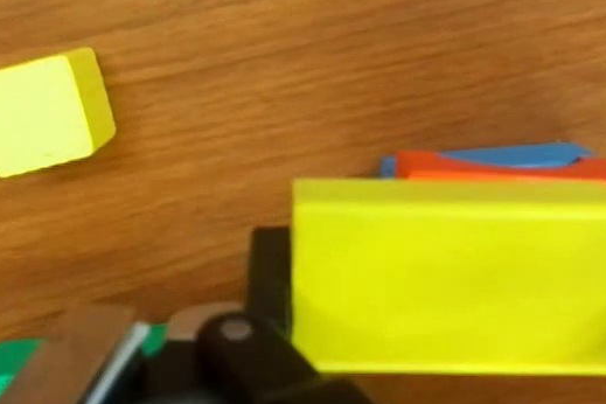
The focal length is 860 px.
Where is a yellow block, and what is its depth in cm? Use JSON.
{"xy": [458, 276], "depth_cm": 14.6}
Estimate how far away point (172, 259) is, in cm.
27.3
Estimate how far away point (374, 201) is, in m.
0.148
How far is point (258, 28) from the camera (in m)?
0.256
